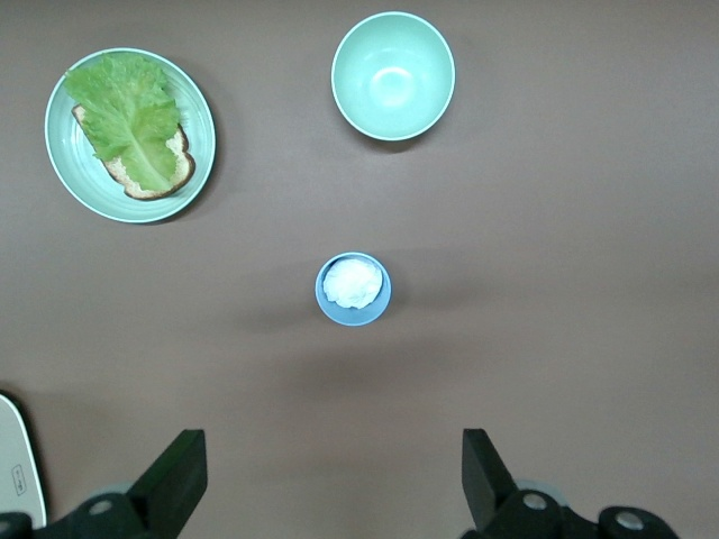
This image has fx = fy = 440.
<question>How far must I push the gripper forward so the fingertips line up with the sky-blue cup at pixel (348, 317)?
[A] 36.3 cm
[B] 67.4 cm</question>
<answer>[A] 36.3 cm</answer>
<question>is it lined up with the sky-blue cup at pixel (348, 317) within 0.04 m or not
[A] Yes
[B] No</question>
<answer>[A] Yes</answer>
